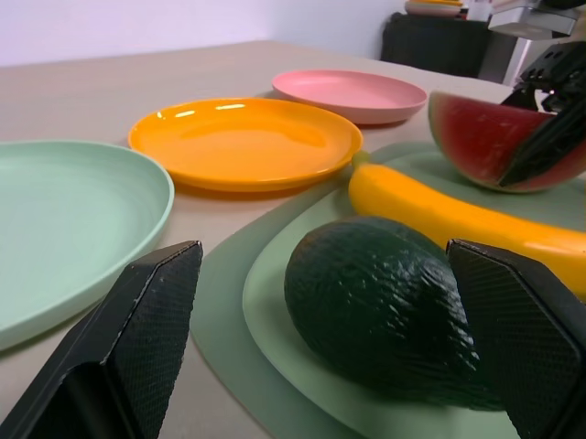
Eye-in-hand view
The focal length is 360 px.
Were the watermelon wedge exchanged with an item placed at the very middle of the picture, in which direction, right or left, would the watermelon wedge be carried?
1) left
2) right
1
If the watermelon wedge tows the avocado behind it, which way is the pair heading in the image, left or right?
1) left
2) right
2
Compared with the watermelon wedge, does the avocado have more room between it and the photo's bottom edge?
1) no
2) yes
1
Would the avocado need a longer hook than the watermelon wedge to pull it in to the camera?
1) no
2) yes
1
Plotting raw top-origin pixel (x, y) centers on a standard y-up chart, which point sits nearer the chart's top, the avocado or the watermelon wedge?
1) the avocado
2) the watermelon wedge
1
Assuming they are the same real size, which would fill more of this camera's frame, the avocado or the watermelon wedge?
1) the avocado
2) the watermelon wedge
1
